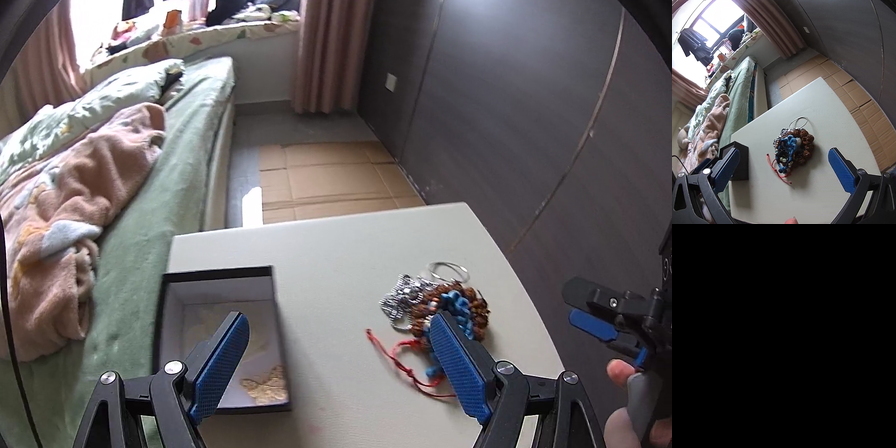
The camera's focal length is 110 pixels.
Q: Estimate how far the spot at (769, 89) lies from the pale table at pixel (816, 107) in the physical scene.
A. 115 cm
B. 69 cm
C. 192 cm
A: A. 115 cm
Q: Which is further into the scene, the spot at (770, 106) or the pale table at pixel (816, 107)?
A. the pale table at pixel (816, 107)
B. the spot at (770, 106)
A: B. the spot at (770, 106)
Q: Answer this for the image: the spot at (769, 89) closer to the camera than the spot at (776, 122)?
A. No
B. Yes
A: A. No
